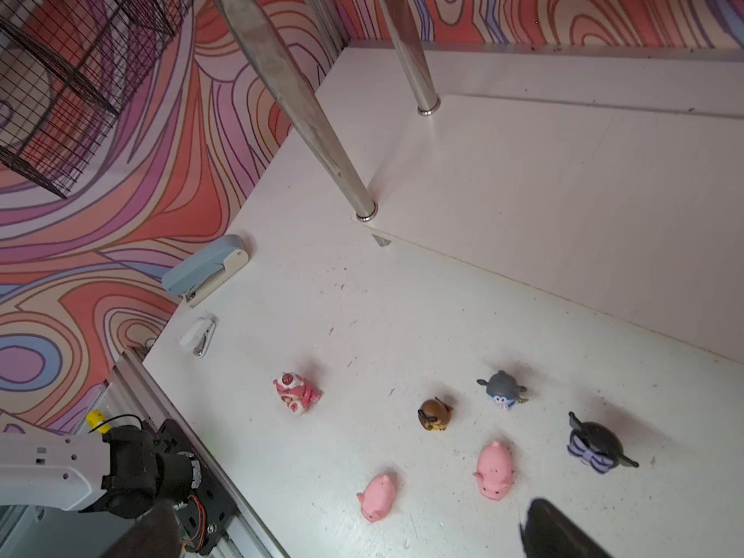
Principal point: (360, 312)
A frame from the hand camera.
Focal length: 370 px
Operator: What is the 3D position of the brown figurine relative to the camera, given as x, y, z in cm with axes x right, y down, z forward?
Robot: (8.9, 9.9, 38.1)
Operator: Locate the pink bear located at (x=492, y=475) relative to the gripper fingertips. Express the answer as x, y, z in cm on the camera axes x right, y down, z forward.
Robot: (13.7, 9.5, 25.5)
